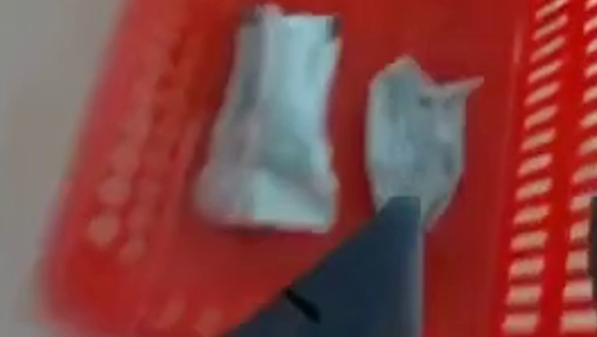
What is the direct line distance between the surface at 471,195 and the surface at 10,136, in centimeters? Estimated: 11.4 cm.
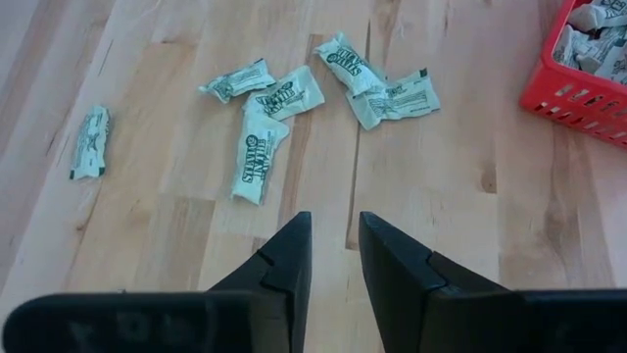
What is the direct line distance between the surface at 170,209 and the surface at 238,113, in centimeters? Estimated: 8.0 cm.
